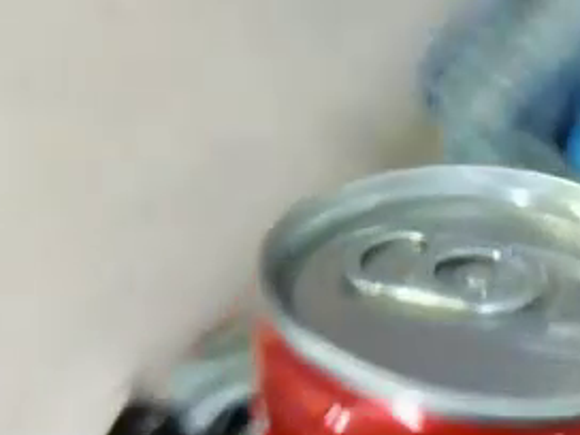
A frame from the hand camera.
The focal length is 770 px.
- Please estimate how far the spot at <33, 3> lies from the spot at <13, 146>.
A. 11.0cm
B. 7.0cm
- B.
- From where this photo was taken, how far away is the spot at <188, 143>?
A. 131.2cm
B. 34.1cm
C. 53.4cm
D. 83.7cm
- B.
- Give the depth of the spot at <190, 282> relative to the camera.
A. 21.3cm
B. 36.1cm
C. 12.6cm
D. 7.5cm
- B.
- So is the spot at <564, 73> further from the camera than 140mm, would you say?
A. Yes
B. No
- A.
